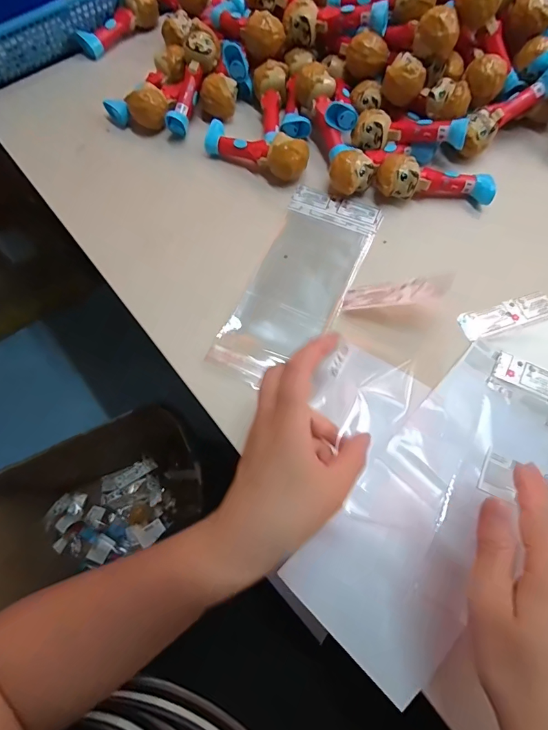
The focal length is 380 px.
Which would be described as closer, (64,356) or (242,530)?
(242,530)

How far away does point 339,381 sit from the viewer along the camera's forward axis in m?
0.309

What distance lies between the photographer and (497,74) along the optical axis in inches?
16.53

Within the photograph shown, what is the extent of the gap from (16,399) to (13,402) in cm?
1.2

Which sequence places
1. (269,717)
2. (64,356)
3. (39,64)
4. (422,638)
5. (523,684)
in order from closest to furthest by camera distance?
1. (523,684)
2. (422,638)
3. (269,717)
4. (39,64)
5. (64,356)

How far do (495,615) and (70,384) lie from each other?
4.811 feet

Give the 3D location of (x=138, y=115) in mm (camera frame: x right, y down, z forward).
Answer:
(-164, -302, 465)

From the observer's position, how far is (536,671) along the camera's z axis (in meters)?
0.193

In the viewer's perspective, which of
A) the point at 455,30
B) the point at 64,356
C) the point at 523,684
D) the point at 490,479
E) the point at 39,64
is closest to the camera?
the point at 523,684

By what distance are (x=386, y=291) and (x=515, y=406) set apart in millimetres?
159

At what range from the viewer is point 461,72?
0.438m

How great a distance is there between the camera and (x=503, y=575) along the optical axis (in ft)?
0.718

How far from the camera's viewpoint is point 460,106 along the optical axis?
0.428 meters

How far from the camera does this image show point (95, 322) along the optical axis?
3.992 ft

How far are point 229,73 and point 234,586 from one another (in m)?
0.557

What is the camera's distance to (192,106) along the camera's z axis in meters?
0.481

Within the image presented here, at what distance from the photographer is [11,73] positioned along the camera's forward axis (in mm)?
528

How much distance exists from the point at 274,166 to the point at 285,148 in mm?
21

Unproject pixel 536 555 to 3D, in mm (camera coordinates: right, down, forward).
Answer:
(147, 107, 216)

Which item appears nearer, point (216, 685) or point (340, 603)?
point (340, 603)

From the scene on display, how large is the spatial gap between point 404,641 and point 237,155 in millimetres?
505

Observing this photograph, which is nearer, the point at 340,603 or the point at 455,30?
the point at 340,603

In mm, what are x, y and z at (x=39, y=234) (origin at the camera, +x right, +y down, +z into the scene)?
(-581, -323, 951)
